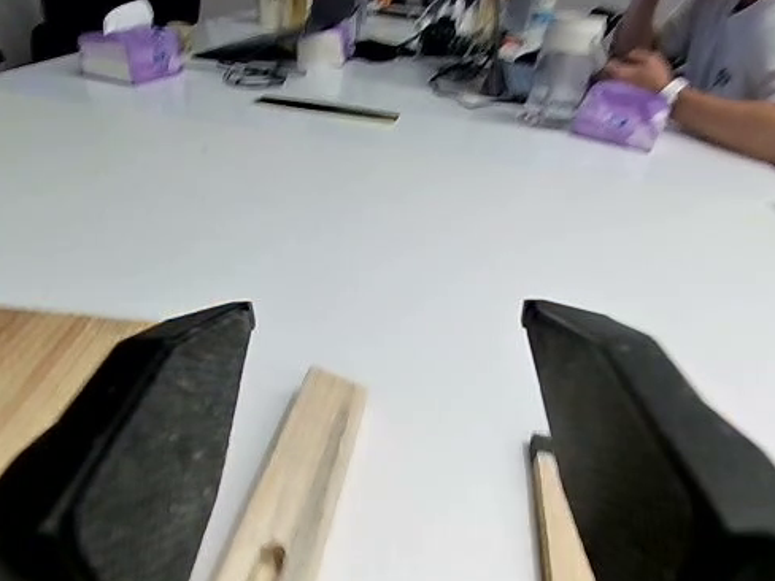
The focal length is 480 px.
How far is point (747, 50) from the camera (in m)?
0.77
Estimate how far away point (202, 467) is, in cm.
7.7
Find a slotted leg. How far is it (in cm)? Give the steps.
Pixel: (285, 513)
Opposite edges: (246, 500), (327, 536)
Size in the image = sqrt((327 - 246)^2 + (536 - 500)^2) = 89 px
Actual size: about 3.5 cm
Depth = focal length * actual size / size in the image = 480 * 3.5 / 89 = 18.9 cm
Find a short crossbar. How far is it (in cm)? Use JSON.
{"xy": [562, 546], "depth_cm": 19.3}
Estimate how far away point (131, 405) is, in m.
0.06
